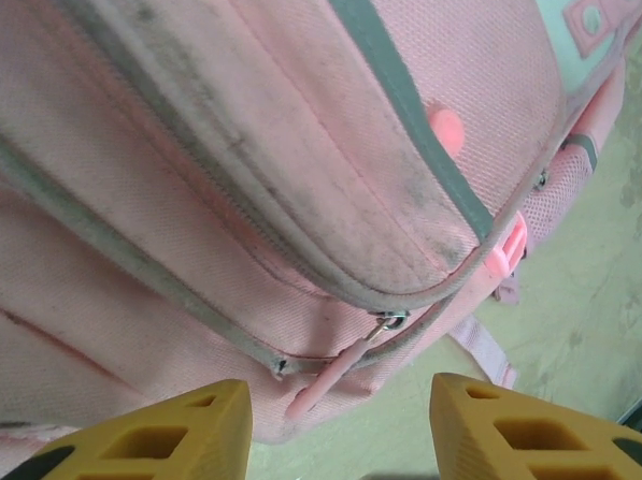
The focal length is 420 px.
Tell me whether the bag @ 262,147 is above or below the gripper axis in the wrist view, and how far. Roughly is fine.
About 5 cm up.
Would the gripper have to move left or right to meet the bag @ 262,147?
It's left for the bag @ 262,147.
